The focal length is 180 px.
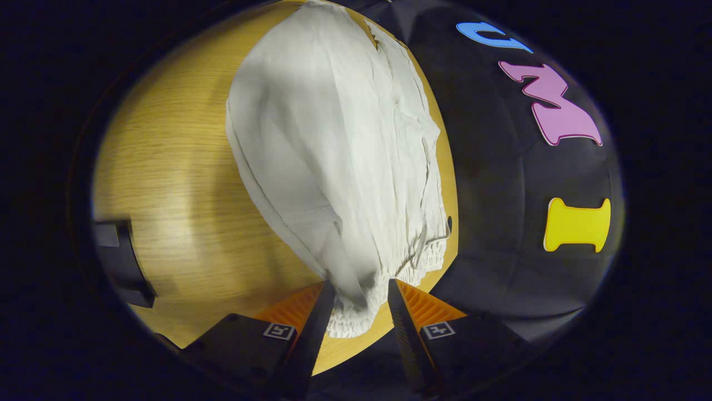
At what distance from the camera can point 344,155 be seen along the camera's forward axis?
0.144 metres

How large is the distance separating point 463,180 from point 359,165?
1.690 ft

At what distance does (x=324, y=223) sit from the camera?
0.416ft

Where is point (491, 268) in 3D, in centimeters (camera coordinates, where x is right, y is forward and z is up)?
(45.7, 43.8, -24.3)

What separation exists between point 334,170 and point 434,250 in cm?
23.2

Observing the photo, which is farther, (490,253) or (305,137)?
(490,253)

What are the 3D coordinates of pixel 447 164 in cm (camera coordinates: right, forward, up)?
(26.7, 46.3, 13.5)

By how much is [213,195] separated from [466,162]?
2.100 ft

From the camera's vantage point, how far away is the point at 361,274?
0.152 m

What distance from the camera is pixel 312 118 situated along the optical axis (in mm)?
123

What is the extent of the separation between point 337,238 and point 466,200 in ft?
1.812

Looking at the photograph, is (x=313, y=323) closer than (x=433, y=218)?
Yes

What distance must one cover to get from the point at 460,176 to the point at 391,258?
0.502m

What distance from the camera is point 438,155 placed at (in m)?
0.397

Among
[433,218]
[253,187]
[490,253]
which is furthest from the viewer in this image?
[490,253]

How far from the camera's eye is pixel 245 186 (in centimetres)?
9.7

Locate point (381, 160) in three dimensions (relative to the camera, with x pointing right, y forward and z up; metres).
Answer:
(0.027, 0.186, 0.055)

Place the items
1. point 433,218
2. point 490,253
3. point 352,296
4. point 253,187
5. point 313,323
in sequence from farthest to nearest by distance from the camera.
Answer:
point 490,253
point 433,218
point 352,296
point 253,187
point 313,323

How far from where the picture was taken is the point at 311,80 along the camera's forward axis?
0.389 feet

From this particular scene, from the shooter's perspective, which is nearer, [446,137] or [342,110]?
[342,110]

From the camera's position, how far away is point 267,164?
0.103m

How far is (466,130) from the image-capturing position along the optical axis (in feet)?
1.535

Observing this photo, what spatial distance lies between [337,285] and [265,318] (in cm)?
6.9
